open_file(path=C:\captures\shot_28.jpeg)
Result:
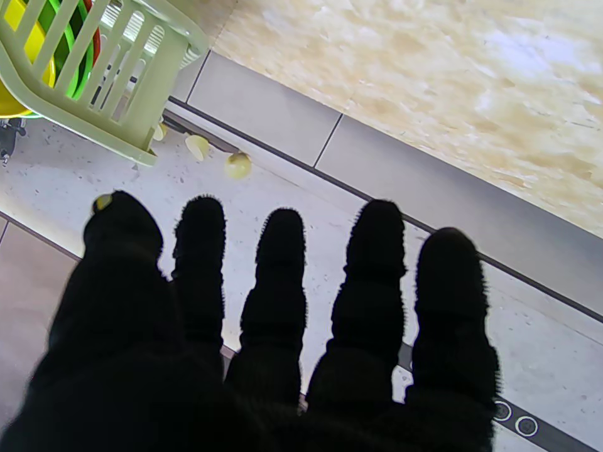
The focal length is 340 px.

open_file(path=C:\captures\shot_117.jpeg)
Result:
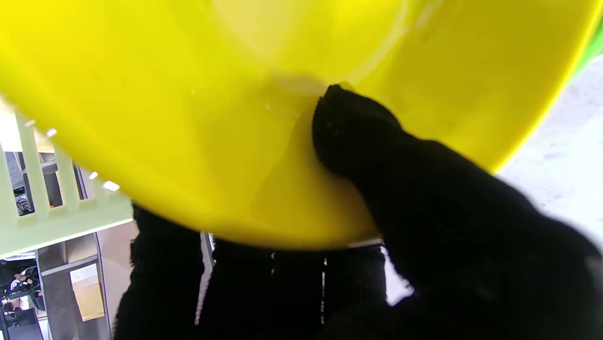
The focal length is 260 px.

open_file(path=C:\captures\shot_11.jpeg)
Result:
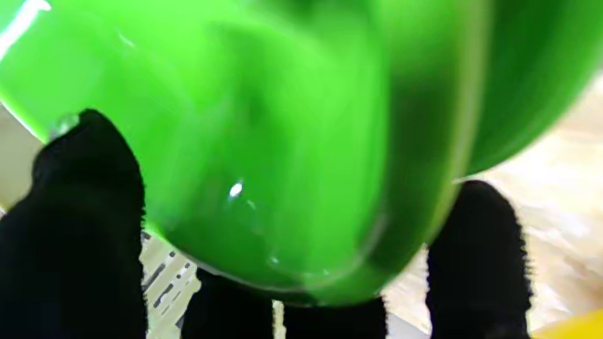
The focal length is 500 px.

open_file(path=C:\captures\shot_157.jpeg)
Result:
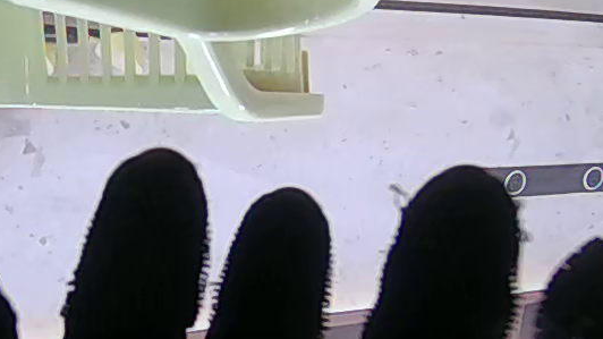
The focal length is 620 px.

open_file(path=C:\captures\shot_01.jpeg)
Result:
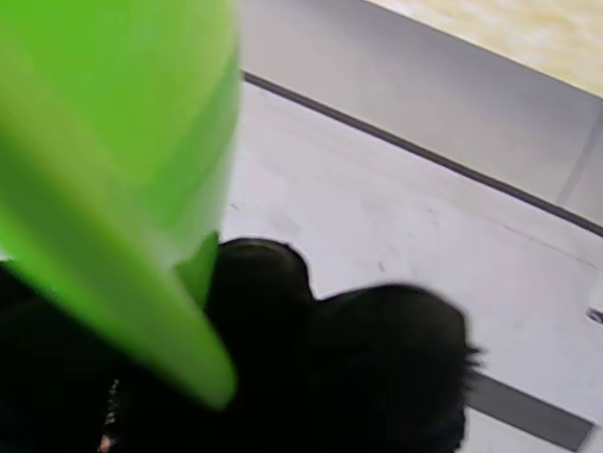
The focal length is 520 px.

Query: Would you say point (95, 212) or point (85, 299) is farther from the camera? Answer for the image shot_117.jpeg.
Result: Point (85, 299).
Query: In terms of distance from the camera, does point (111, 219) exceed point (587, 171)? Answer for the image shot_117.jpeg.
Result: No.
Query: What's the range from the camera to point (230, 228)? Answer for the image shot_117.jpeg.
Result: 76 mm.
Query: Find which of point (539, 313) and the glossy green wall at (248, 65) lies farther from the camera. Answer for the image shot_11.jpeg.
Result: Point (539, 313).
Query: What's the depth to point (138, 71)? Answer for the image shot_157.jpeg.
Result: 441 mm.
